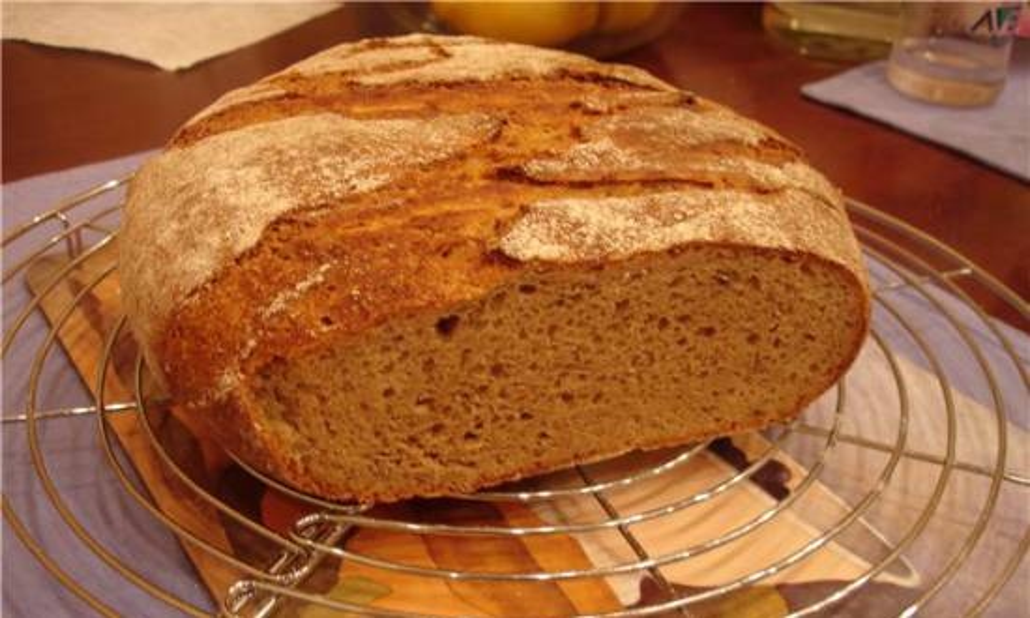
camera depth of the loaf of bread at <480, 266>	0.41 m
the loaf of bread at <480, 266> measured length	0.22 m
